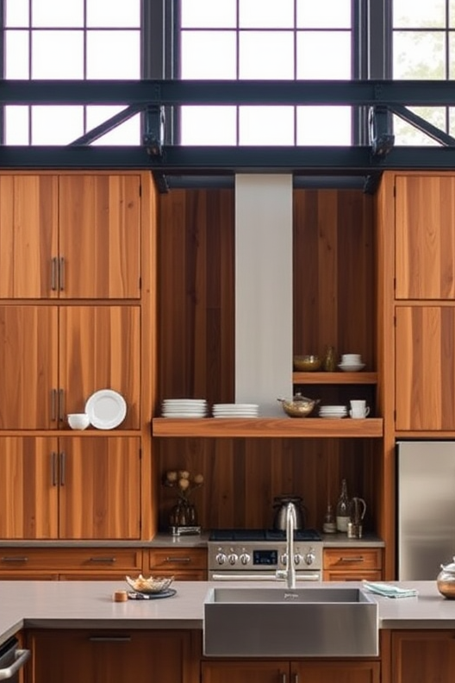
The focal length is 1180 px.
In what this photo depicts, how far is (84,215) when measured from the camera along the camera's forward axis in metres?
7.36

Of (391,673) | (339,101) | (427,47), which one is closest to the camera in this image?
(391,673)

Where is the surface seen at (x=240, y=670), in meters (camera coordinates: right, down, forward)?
(0.06, 1.43, 5.15)

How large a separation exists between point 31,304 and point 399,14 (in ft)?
10.2

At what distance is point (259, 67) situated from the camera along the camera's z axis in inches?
310

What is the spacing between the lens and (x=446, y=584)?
542cm

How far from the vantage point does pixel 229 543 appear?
7.16 m

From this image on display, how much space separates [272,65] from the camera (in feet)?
25.8

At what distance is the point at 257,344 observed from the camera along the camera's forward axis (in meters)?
7.38

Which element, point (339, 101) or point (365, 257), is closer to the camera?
point (339, 101)

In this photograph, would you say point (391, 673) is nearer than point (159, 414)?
Yes

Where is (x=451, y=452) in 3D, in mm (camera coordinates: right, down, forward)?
(1372, 679, 7197)

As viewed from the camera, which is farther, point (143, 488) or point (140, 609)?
point (143, 488)

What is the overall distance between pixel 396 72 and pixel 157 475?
3.12 meters

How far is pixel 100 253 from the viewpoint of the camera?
7.35 m

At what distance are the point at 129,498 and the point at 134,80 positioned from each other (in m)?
2.53

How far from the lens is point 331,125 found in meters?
7.77

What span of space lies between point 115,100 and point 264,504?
2873mm

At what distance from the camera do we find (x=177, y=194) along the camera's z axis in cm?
789

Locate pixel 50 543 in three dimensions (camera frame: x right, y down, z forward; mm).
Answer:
(-1082, 1235, 7274)

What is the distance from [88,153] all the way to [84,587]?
288 centimetres

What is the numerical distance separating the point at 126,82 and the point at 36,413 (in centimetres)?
214

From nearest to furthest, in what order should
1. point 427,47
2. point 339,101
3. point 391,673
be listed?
point 391,673 → point 339,101 → point 427,47
